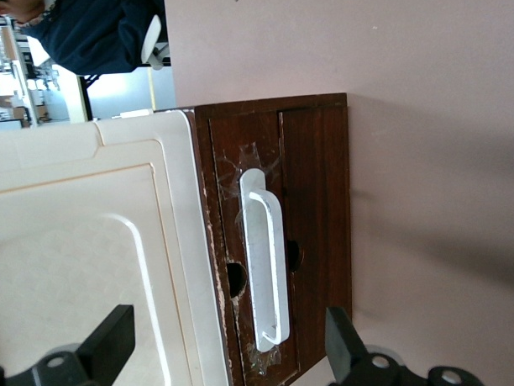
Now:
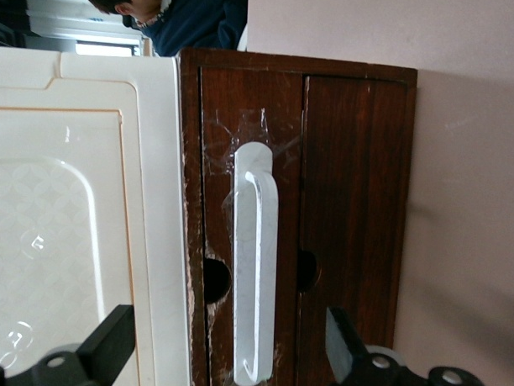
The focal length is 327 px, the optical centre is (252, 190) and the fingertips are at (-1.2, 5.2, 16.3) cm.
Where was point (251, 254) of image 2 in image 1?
[259, 253]
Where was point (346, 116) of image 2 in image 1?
[308, 136]
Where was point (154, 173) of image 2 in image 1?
[182, 208]
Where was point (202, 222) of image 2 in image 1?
[223, 237]
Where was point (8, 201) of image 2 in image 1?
[73, 256]
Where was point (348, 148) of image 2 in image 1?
[311, 159]
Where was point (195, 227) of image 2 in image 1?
[218, 242]
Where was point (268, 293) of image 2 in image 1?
[281, 278]
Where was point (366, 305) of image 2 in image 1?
[333, 269]
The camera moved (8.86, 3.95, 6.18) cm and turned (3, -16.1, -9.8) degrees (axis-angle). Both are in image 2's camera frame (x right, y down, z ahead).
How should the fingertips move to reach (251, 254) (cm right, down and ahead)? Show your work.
In image 1: (259, 253)
Lens distortion: small
With the camera's turn undone = (259, 253) rotated by (-3, 16.1, 9.8) degrees = (341, 283)
Shift in x = 341 - 251 = 90 px
Pixels from centre = 341 - 252 = 89 px
Depth = (focal length * move right - pixels from centre * move ahead) / shift = (327 * 8.86 - 89 * 6.18) / 90 = (2897.22 - 550.02) / 90 = 2347.2 / 90 = 26.1 cm
Right of the camera = (x - centre x) * depth / focal length = (251 - 252) * 26.1 / 327 = -0.1 cm
Down from the camera = (y - centre y) * depth / focal length = (254 - 190) * 26.1 / 327 = 5.1 cm
From the fingertips = (right, down, depth) - fingertips = (-0.1, 5.1, 26.1) - (-1.2, 5.2, 16.3) = (1.1, -0.1, 9.8) cm
Would the fingertips close on that exact spot? no
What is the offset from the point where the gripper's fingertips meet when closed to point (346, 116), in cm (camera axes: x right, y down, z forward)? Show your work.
In image 1: (308, 136)
Lens distortion: small
With the camera's turn undone = (308, 136) rotated by (-3, 16.1, 9.8) degrees = (417, 169)
Shift in x = 417 - 346 = 71 px
Pixels from centre = 417 - 252 = 165 px
Depth = (focal length * move right - pixels from centre * move ahead) / shift = (327 * 8.86 - 165 * 6.18) / 71 = (2897.22 - 1019.7) / 71 = 1877.52 / 71 = 26.4 cm
Right of the camera = (x - centre x) * depth / focal length = (346 - 252) * 26.4 / 327 = 7.6 cm
Down from the camera = (y - centre y) * depth / focal length = (116 - 190) * 26.4 / 327 = -6.0 cm
From the fingertips = (right, down, depth) - fingertips = (7.6, -6.0, 26.4) - (-1.2, 5.2, 16.3) = (8.8, -11.2, 10.1) cm
Would the fingertips close on that exact spot? no
